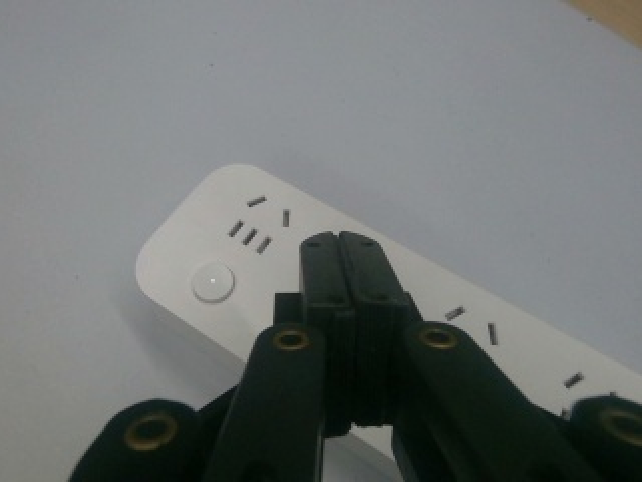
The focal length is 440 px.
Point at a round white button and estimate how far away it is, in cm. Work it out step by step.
Position in the image: (211, 282)
Edge pixels: (191, 283), (233, 283)
Apparent span = 233 - 191 = 42 px
Actual span: about 1.5 cm
Depth = focal length * actual span / apparent span = 440 * 1.5 / 42 = 15.7 cm
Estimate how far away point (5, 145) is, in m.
0.22
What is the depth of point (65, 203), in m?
0.20
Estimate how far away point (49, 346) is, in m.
0.17
